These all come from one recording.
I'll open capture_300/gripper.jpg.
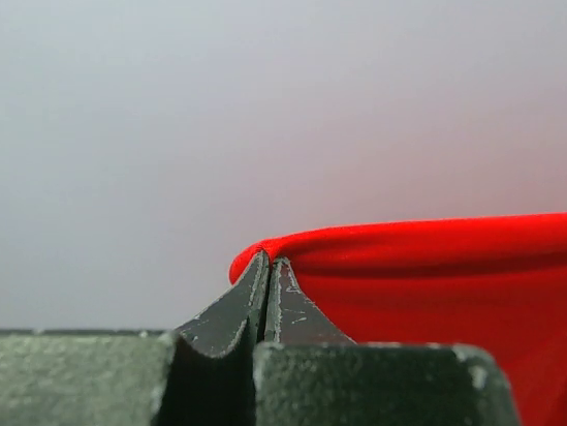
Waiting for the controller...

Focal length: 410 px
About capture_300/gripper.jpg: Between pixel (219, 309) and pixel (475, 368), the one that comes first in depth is pixel (475, 368).
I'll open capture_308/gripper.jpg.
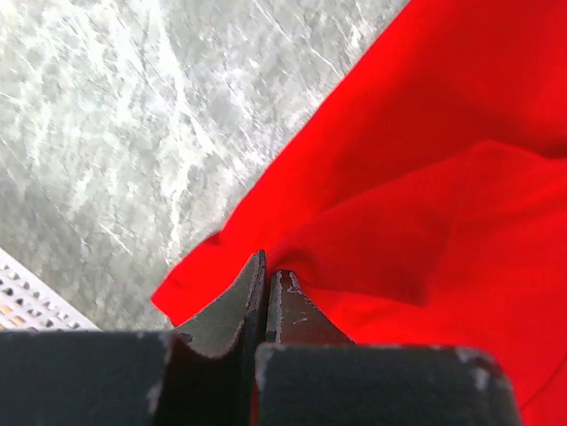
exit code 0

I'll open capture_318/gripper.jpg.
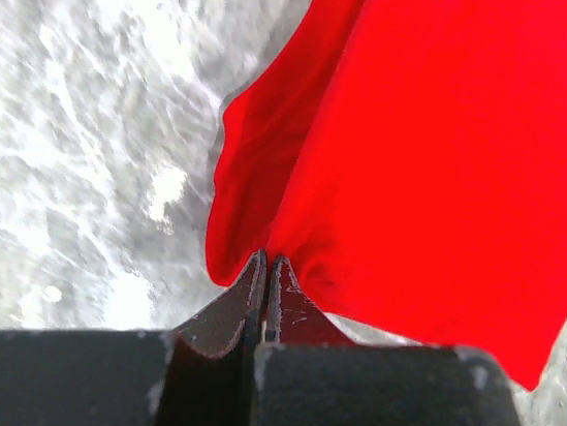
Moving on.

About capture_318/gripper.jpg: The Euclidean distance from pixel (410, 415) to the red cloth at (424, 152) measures 206 millimetres.
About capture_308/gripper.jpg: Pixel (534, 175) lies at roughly 182 millimetres from the camera.
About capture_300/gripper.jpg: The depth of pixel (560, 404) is 212 millimetres.
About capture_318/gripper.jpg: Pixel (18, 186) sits 187 millimetres from the camera.
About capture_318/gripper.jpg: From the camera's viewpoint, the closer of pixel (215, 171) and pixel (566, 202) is pixel (215, 171).
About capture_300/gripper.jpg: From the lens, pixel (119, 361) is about 32 millimetres away.
